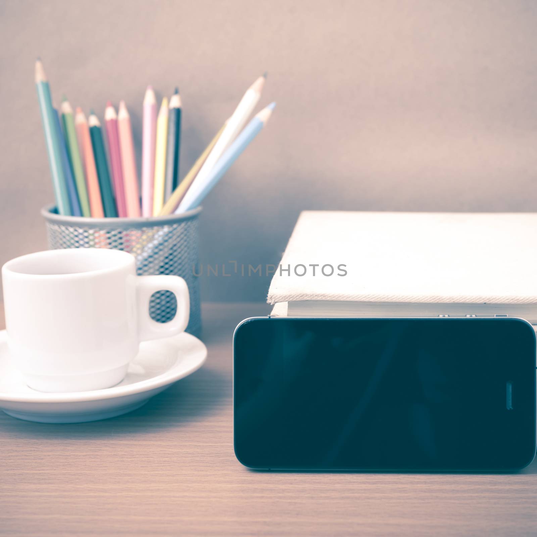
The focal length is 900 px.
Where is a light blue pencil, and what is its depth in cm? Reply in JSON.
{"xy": [51, 140], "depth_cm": 49.8}
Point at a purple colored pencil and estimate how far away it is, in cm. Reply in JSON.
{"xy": [115, 158], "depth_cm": 52.0}
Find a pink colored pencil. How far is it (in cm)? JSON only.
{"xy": [148, 151], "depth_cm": 51.7}
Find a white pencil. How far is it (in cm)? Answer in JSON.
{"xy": [231, 130], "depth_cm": 49.1}
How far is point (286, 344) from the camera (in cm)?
36.9
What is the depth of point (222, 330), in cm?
51.9
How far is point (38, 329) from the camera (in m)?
0.39
